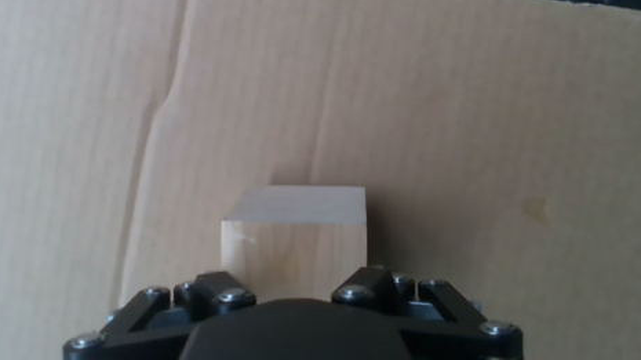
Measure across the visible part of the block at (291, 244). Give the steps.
Real size: about 4.8 cm
Edge pixels: (221, 244), (365, 244)
Size in pixels = 365 - 221 = 144 px
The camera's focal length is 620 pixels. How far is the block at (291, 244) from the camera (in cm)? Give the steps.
Distance = focal length * real size / size in pixels = 620 * 4.8 / 144 = 20.7 cm
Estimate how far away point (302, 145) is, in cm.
31.5
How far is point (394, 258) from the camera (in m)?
0.313
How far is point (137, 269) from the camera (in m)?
0.320
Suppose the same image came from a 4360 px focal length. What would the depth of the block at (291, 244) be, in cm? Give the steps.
Distance = focal length * real size / size in pixels = 4360 * 4.8 / 144 = 145.3 cm
